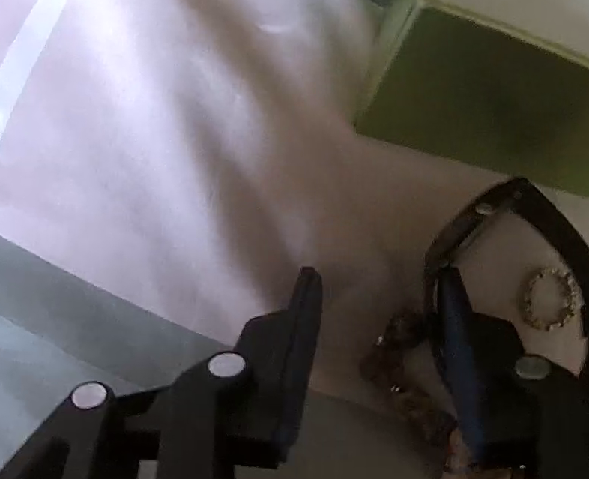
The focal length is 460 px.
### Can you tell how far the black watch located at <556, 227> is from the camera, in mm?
It's about 125 millimetres away.

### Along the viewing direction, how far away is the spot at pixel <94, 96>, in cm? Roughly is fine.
Close to 13 centimetres.

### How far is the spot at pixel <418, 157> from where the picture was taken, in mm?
137 millimetres or so.

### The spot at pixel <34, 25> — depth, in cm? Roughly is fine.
Approximately 14 centimetres.

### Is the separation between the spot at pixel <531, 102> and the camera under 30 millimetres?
Nope.

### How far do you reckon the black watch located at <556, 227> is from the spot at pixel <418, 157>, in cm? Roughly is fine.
Estimated: 5 centimetres.

